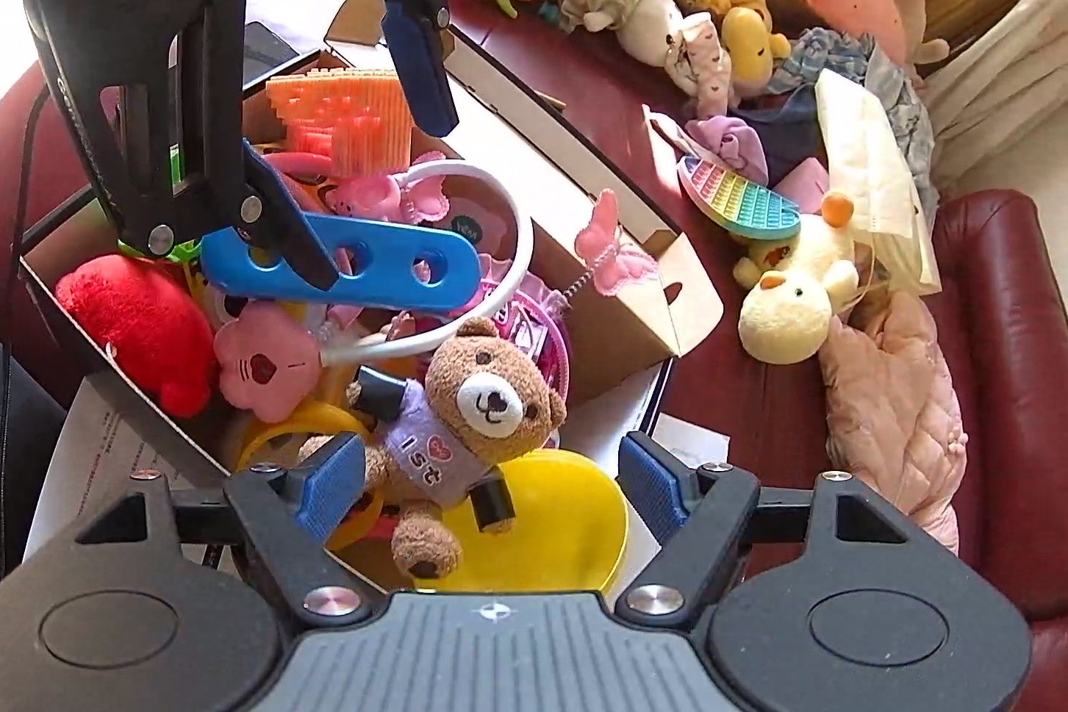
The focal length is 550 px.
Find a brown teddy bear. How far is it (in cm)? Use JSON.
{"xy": [481, 408], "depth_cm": 21.9}
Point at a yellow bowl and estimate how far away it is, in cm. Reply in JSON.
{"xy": [567, 538], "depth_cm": 23.9}
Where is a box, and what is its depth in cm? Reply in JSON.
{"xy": [617, 382], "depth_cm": 38.3}
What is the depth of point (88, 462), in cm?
24.5
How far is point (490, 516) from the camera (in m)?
0.230
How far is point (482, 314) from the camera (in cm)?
25.0
